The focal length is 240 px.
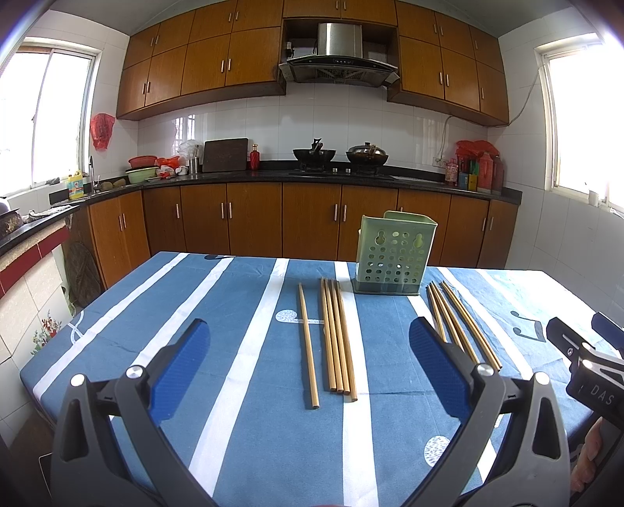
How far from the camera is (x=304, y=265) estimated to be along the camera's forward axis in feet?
1.745

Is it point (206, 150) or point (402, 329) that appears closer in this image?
point (402, 329)

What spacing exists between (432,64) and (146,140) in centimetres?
278.8

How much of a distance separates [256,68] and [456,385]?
1.962 m

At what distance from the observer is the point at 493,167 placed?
151.3 centimetres

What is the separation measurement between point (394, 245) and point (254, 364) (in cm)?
28.6

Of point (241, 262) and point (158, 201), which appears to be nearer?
point (241, 262)

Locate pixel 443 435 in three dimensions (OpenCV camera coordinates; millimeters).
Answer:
(132, 181, 160)

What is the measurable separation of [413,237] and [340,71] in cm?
170.5

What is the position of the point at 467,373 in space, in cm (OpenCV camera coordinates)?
(5.7, 4.3, 6.5)

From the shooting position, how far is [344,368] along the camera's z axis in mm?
257

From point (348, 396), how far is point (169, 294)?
13.80 inches

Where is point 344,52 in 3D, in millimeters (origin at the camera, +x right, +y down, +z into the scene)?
(255, -1529, 1320)

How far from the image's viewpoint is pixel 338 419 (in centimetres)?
19.5

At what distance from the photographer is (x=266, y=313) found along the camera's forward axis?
1.185 ft

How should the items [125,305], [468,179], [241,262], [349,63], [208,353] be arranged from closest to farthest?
[208,353], [125,305], [241,262], [349,63], [468,179]

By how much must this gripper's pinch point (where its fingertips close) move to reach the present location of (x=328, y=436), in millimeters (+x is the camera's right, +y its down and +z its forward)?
(16, 135, 45)

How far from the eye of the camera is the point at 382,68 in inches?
49.69

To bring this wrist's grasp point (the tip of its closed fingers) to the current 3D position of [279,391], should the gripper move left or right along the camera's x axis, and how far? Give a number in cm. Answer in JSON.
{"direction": "left", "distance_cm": 3.4}

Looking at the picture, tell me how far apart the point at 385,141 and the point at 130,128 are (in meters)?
2.552

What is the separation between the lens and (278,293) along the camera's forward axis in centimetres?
41.6

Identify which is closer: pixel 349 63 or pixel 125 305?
pixel 125 305

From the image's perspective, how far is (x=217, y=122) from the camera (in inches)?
72.35

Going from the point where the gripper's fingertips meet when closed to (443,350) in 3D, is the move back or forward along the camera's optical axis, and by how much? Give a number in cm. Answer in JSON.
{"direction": "back", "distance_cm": 4.8}

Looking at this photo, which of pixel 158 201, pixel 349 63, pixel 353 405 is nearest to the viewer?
pixel 353 405

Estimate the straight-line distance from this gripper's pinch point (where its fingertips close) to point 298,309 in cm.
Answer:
25.3

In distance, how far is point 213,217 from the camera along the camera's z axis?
5.126ft
